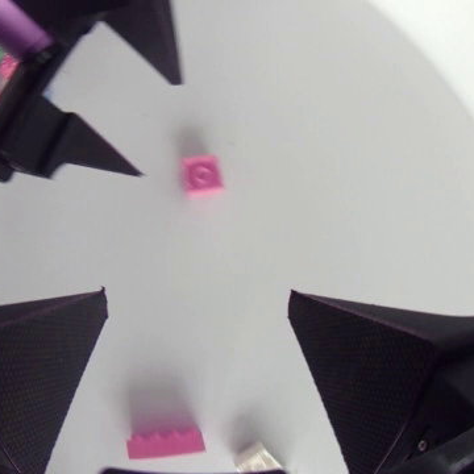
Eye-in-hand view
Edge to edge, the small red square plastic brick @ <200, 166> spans 3.2 centimeters.
